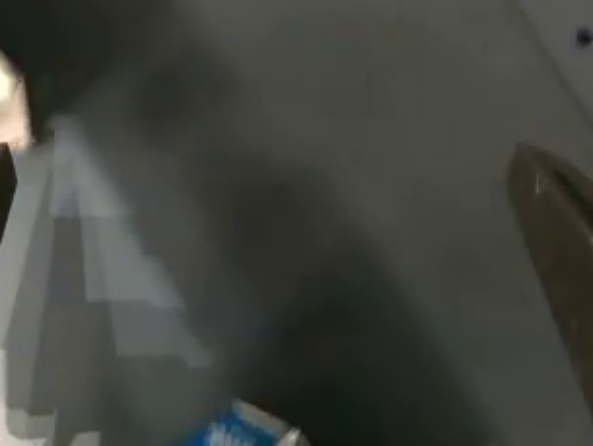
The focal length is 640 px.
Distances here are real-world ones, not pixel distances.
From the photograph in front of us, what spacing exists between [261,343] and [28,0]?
0.387 ft

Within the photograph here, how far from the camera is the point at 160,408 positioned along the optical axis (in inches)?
6.82

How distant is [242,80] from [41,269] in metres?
0.081

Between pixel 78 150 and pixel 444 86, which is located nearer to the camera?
pixel 78 150

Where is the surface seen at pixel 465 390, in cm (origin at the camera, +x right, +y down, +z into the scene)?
(5.0, 5.1, 21.1)

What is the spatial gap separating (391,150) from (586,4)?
0.073 metres

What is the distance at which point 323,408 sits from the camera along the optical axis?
0.193 m

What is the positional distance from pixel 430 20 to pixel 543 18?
1.36 inches

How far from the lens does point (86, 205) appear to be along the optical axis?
171 millimetres

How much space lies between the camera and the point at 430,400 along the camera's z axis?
8.10 inches

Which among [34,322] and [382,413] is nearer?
[34,322]

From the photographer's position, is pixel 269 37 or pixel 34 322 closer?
pixel 34 322

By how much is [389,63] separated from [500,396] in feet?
0.362

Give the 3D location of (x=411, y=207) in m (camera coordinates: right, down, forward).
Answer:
(0.035, -0.005, 0.212)

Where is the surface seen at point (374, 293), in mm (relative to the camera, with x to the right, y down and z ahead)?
(22, 21, 203)

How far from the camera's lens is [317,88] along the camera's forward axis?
0.204 metres

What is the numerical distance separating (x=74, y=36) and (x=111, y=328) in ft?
0.272

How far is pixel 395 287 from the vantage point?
206 millimetres

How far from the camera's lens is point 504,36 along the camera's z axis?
0.744ft

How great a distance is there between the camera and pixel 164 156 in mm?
181

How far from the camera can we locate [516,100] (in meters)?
0.228
